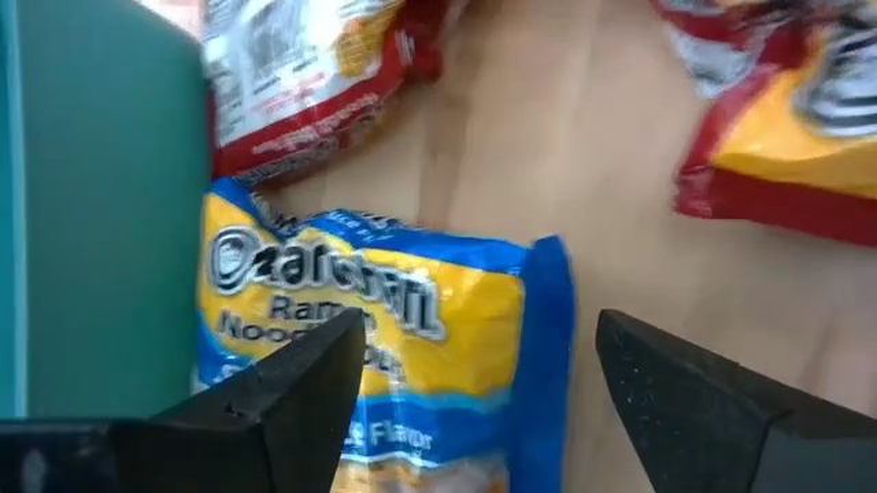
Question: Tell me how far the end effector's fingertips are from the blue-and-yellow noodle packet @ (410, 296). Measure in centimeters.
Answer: 2.0 centimeters

